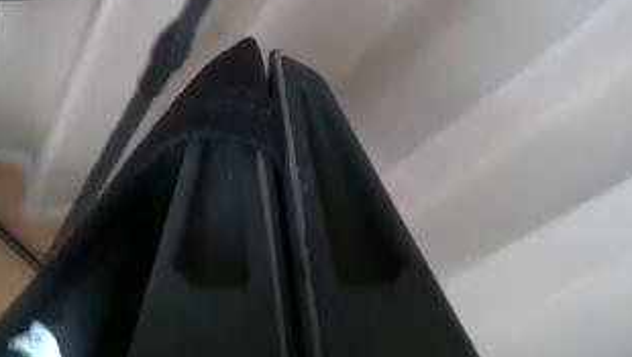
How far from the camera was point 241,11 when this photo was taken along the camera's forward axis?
79.4 centimetres

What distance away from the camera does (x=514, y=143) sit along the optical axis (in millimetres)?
754

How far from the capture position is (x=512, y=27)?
656mm

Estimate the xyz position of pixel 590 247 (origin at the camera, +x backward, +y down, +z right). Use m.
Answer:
(-0.772, 0.070, 0.286)

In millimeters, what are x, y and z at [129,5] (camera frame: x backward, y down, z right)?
(-857, -232, -248)

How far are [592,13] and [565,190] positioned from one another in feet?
0.716

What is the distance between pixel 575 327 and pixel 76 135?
79.0 centimetres

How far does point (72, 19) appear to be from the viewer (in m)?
0.995

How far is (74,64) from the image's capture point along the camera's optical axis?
0.974m

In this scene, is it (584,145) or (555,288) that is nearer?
(584,145)

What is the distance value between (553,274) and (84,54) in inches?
26.62

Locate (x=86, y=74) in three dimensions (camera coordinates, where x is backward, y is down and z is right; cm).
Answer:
(-96.9, -15.6, -34.5)

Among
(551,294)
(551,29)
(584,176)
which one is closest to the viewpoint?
(551,29)

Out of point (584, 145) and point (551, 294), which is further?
point (551, 294)

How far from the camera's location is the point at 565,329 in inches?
34.16

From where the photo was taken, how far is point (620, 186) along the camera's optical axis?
703 millimetres

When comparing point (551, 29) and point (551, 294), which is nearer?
point (551, 29)

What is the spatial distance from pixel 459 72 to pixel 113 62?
1.681 feet

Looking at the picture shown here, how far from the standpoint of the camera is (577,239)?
771mm

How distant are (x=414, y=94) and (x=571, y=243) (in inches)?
9.01

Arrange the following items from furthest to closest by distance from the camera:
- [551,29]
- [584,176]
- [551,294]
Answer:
[551,294] > [584,176] > [551,29]

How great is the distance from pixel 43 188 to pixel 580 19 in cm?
100.5

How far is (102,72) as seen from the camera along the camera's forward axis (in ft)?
3.188
